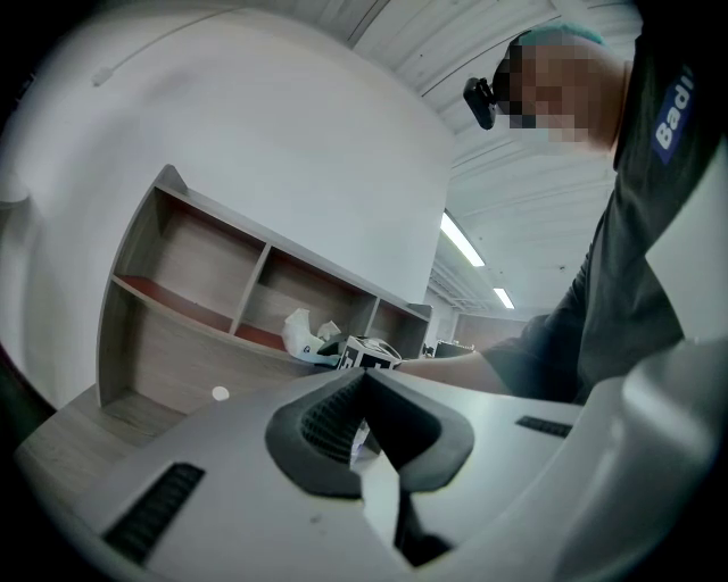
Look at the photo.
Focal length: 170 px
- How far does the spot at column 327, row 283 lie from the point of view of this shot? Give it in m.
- 0.537 metres
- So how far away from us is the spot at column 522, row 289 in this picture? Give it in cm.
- 306.6 centimetres
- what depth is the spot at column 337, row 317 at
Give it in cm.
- 55.4 centimetres
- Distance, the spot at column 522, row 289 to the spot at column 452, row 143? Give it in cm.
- 368.6 centimetres
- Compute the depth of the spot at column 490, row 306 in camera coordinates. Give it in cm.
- 435.7 centimetres
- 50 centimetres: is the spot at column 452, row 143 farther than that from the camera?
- yes
